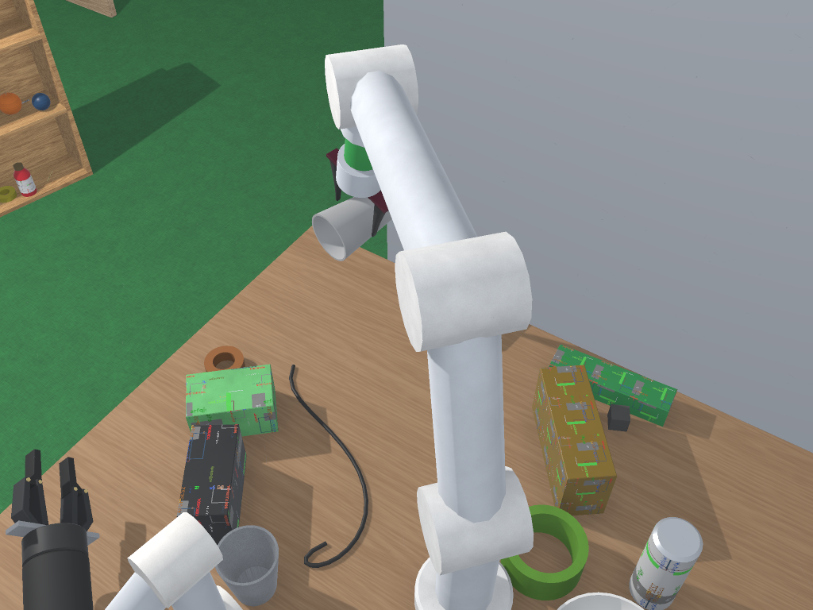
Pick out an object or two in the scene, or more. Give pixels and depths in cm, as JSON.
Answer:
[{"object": "can", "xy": [665, 563], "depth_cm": 88.3}]

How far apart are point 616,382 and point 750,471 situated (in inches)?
8.16

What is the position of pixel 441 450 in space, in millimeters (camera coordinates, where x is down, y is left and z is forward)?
(134, -32, 760)

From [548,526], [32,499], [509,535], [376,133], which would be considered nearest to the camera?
[509,535]

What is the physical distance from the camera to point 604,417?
1155mm

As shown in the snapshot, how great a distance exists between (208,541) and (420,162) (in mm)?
403

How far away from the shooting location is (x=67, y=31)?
3.619 metres

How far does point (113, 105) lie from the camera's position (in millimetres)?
3234

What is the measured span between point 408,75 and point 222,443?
0.504 m

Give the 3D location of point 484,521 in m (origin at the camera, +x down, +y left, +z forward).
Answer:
(0.207, -0.075, 0.786)

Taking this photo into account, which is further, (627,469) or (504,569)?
(627,469)

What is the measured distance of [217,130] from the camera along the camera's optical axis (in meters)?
3.123

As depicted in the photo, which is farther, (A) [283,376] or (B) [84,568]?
(A) [283,376]

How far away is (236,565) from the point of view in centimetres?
97.8

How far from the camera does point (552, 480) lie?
1060mm

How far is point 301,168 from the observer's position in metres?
2.968

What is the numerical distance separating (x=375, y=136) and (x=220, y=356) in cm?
49.6

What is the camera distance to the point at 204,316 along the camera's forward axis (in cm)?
247.9
